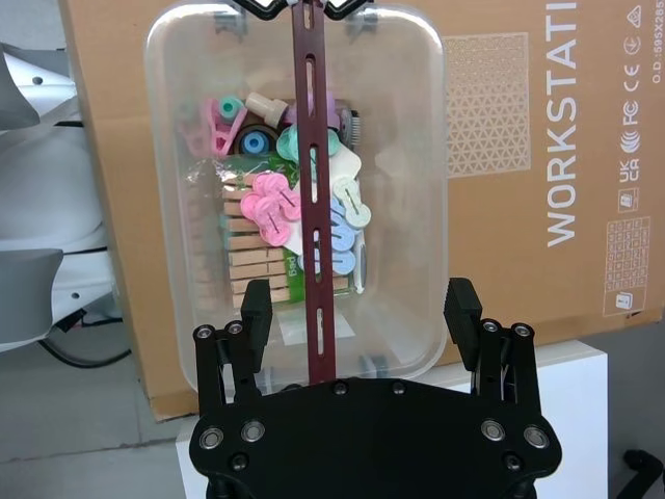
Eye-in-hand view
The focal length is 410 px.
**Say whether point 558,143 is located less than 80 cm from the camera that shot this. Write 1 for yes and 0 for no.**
1

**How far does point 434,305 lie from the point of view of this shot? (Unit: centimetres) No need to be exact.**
30 cm

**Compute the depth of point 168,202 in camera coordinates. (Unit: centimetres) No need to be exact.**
25 cm

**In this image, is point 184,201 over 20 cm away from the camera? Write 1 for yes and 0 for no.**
1

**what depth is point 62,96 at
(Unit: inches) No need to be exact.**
19 in

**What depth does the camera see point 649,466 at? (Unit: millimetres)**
1193 mm

